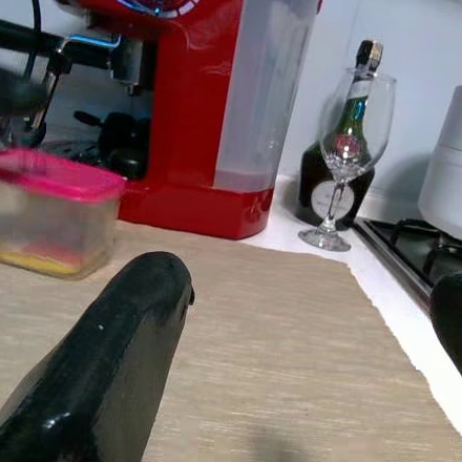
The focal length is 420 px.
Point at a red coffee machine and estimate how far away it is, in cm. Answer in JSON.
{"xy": [229, 57], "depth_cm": 39.1}
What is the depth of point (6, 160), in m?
0.294
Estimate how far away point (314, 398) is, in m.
0.230
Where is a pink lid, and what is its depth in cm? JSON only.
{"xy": [40, 172], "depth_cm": 28.7}
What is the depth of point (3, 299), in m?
0.251
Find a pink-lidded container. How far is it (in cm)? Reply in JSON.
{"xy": [42, 210], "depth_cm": 28.4}
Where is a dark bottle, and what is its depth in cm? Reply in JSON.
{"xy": [317, 184], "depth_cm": 56.8}
